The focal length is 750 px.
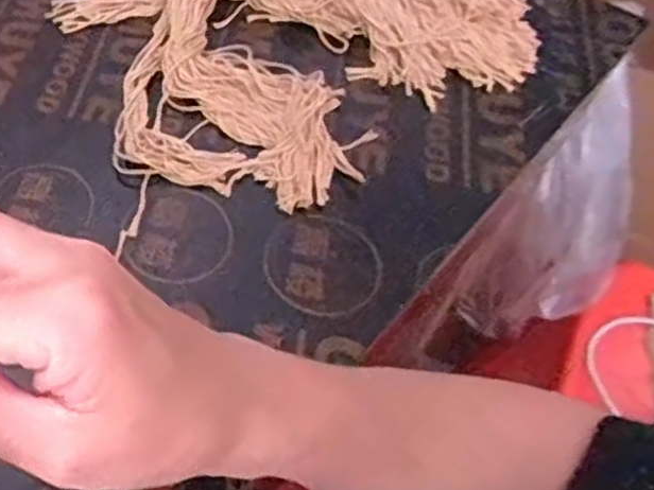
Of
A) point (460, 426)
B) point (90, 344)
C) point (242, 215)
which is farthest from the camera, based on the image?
point (242, 215)

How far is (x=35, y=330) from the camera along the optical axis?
0.206m

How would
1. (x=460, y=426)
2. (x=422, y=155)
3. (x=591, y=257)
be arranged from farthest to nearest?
(x=591, y=257) > (x=422, y=155) > (x=460, y=426)

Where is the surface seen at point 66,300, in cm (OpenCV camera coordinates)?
(-7.4, 1.7, 20.9)

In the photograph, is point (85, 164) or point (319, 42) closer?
point (85, 164)

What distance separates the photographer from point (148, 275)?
403 mm

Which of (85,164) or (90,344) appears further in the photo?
(85,164)

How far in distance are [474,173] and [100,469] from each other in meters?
0.320

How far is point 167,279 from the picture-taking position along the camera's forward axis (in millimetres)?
404

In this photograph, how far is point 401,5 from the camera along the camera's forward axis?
52.2 centimetres

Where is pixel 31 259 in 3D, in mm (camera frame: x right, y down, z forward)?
(-91, 5, 223)

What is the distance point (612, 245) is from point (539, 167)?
106 millimetres

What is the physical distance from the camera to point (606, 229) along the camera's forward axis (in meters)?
0.738

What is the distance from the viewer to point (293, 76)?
1.587ft

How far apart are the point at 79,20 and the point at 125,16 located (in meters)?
0.034

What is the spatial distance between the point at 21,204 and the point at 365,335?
205mm

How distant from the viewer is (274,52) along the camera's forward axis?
1.716ft

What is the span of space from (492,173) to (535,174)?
24.7 cm

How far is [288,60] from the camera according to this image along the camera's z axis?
0.517 m

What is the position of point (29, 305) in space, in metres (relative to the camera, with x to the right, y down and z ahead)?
(-0.084, 0.018, 0.206)

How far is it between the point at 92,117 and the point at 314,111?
5.56 inches

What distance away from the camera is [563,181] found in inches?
28.05

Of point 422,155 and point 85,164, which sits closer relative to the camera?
point 85,164
